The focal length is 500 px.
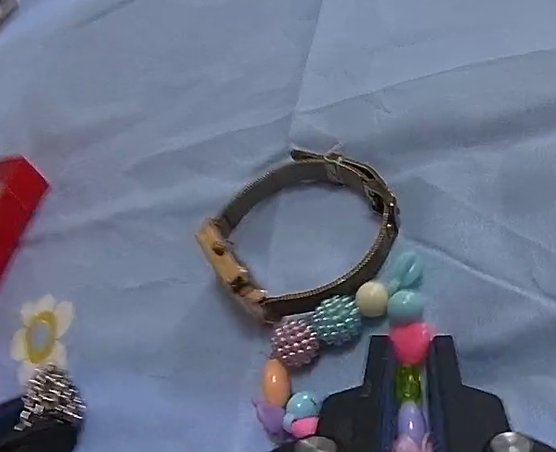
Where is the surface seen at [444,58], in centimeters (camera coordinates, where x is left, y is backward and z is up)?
(-6.2, -17.8, 6.5)

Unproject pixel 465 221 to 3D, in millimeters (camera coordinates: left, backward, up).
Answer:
(-53, -136, 1)

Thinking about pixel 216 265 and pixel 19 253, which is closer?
pixel 216 265

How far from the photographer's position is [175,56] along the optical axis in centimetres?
28.9

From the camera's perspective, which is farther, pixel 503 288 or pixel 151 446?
pixel 151 446

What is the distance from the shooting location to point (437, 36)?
186 millimetres

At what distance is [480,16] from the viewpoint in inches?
7.18

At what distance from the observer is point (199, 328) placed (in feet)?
0.540

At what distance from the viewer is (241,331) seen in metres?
0.155

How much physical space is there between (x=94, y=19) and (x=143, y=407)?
39.9 cm

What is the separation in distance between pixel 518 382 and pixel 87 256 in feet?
0.609

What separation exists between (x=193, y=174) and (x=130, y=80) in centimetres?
13.0

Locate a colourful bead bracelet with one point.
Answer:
(312, 339)

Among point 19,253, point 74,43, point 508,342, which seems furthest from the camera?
point 74,43

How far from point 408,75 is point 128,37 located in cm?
25.3

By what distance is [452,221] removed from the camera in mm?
138

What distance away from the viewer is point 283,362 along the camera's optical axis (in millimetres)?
136

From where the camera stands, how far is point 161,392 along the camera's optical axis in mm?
157
